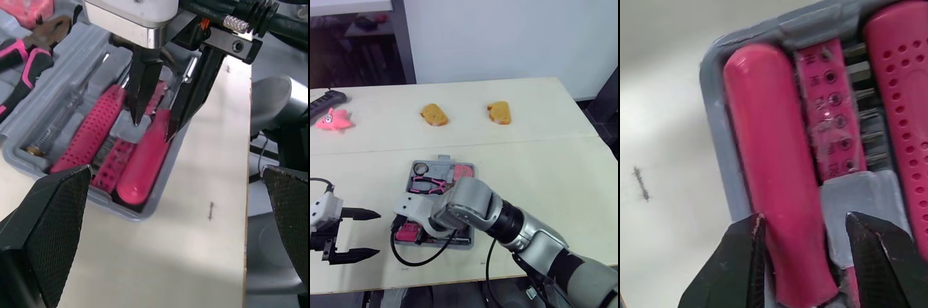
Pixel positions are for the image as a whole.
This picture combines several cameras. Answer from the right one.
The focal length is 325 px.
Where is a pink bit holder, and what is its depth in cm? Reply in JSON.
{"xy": [830, 114], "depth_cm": 11.3}
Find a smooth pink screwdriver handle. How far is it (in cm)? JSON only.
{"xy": [773, 171], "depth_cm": 10.7}
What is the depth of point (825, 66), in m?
0.113
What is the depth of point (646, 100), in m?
0.147
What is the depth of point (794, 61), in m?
0.115
